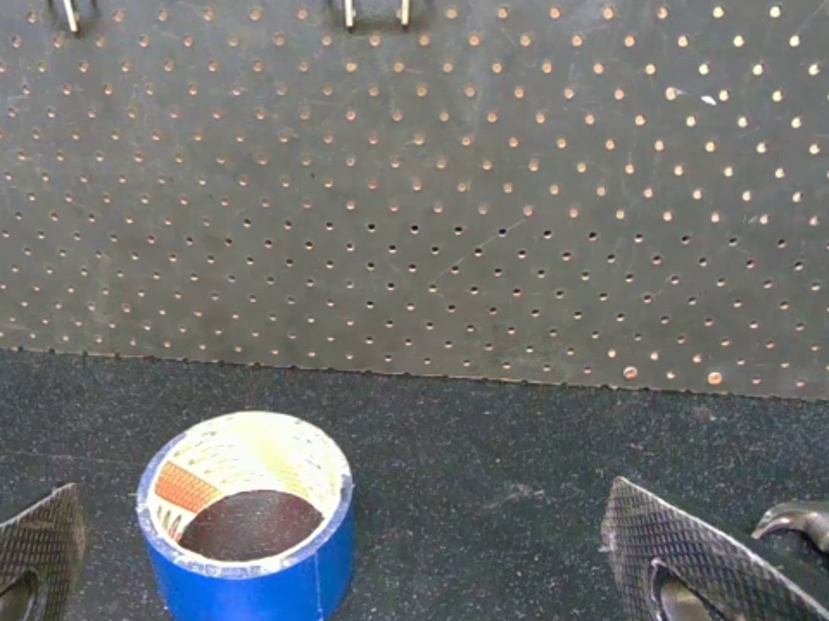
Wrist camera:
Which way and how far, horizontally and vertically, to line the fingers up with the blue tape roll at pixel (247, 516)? Left by 5.1 cm and down by 15.0 cm.
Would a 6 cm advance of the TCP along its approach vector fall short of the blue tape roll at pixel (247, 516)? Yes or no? Yes.
